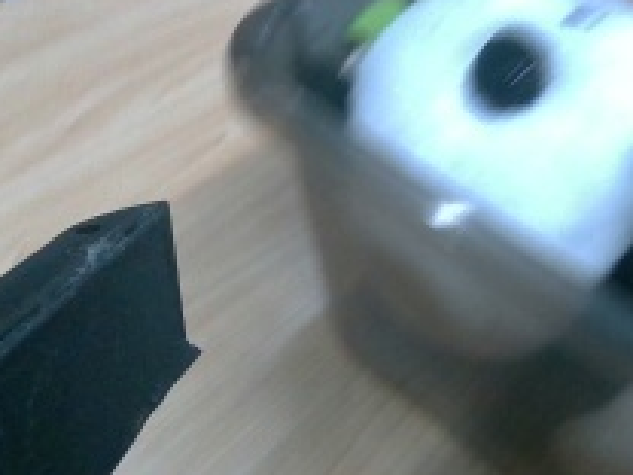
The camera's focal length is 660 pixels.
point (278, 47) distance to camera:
19 centimeters
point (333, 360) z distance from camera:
26 centimeters
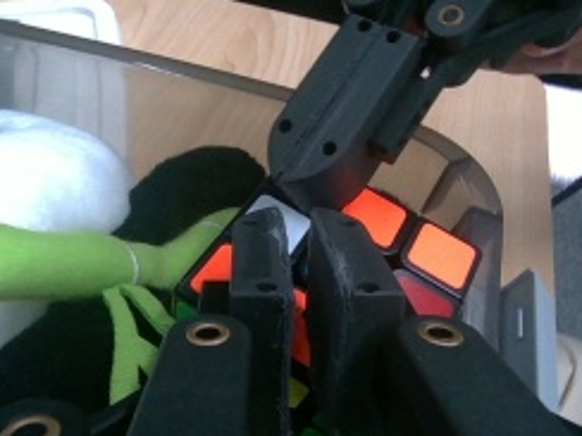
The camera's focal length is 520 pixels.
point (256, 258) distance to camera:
8 centimeters
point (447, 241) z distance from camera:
13 centimeters
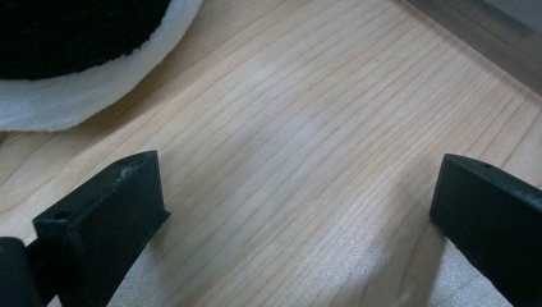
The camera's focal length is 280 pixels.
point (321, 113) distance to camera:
11 centimeters
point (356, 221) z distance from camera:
9 centimeters
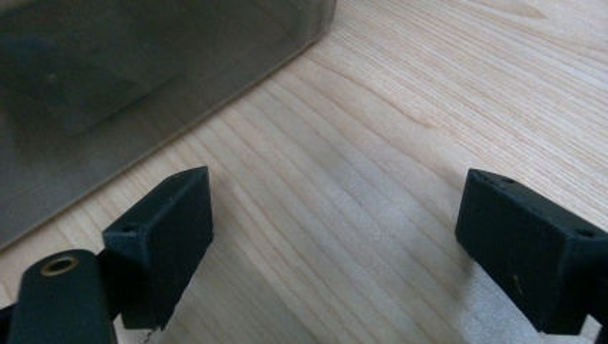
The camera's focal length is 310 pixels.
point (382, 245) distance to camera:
10 centimeters
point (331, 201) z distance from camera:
11 centimeters
